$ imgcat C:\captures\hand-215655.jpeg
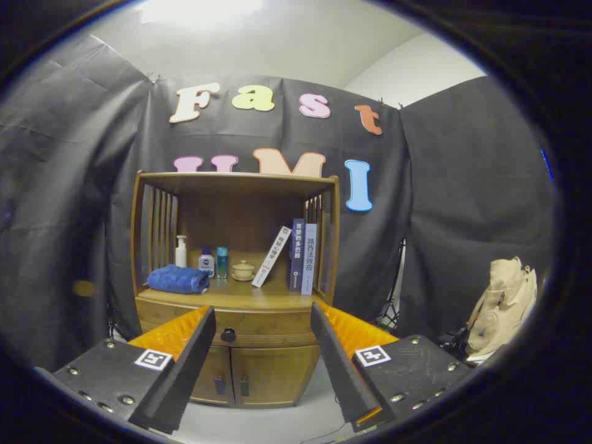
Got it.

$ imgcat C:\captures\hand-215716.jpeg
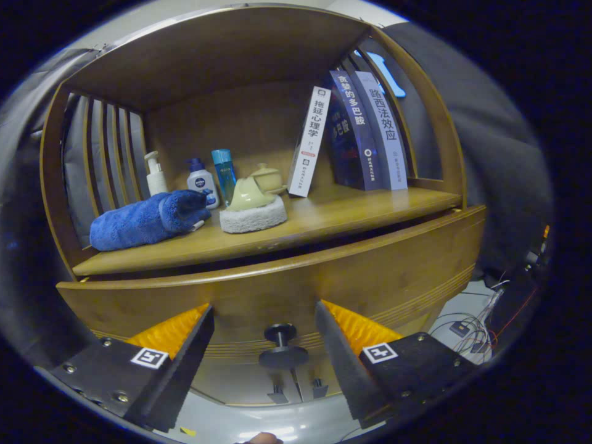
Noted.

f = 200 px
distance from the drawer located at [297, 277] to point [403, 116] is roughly 0.346 m
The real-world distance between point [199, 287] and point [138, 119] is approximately 0.579 m.
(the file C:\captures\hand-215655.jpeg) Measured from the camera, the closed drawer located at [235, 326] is 0.443 m away.
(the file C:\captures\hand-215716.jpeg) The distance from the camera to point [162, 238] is 0.213 m.
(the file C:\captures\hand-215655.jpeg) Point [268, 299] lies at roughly 0.542 m from the camera.
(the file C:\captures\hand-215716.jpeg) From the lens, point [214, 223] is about 0.276 m away.
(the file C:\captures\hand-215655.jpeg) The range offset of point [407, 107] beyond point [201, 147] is 0.229 m.
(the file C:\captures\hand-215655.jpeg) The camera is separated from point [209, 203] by 0.799 m.
